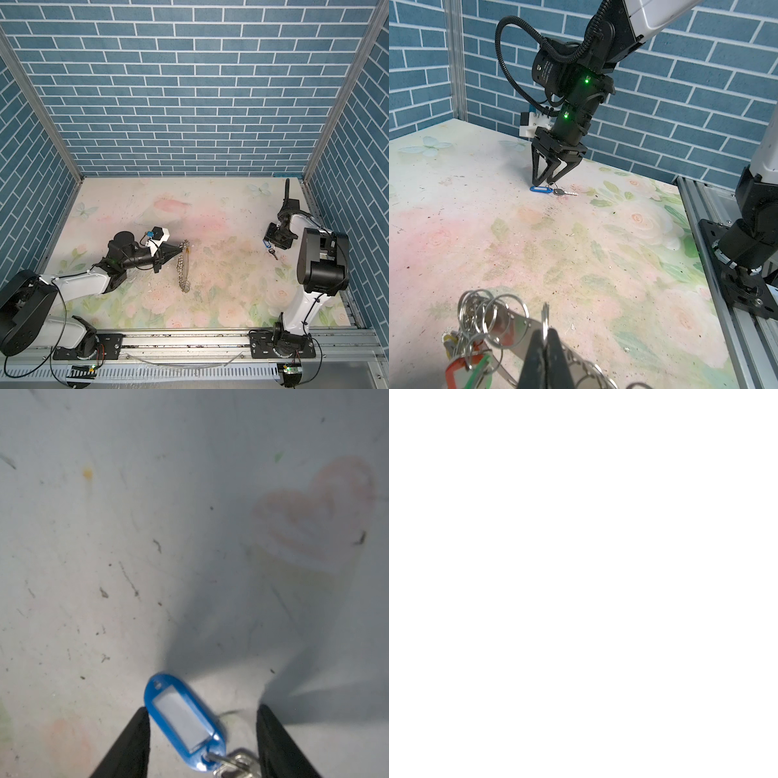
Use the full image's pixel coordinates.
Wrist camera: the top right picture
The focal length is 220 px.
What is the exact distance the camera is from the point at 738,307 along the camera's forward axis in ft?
1.14

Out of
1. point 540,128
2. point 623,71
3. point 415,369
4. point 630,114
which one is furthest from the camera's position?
point 630,114

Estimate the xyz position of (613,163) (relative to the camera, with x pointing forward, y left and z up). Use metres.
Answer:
(0.711, -0.083, 0.085)

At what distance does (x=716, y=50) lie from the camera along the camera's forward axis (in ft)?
1.84

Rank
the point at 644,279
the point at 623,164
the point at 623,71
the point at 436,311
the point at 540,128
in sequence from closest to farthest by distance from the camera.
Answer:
1. the point at 436,311
2. the point at 644,279
3. the point at 540,128
4. the point at 623,71
5. the point at 623,164

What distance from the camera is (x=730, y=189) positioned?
69.1 centimetres

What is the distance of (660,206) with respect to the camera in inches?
20.90

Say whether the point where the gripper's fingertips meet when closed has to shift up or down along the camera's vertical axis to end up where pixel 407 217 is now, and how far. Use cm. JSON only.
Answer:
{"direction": "up", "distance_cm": 2.6}

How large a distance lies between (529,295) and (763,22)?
0.66m

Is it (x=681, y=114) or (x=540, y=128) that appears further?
(x=681, y=114)

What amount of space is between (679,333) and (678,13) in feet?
1.19

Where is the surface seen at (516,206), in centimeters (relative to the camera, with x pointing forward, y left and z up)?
(39.0, 12.7, -2.2)

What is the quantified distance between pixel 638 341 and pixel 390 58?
2.312 ft

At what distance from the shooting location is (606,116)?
655 millimetres

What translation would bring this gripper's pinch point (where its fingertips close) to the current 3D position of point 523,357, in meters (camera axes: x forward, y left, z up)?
(0.025, 0.015, -0.028)

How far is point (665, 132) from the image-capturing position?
649 millimetres

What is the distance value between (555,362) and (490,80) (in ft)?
2.48

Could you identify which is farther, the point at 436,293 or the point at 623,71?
the point at 623,71

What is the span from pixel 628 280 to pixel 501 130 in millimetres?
617

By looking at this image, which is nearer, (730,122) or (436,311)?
(436,311)

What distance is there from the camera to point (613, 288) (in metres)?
0.31

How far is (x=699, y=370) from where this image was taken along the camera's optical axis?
10.09 inches

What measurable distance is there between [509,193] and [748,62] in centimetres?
57.1

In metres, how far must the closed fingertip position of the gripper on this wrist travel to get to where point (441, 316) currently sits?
0.19

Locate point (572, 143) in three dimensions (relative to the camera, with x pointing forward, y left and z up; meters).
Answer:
(0.396, 0.024, 0.082)

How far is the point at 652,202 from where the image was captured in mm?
537

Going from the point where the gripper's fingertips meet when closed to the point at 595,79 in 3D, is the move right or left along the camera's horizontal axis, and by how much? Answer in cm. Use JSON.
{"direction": "right", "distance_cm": 3.1}
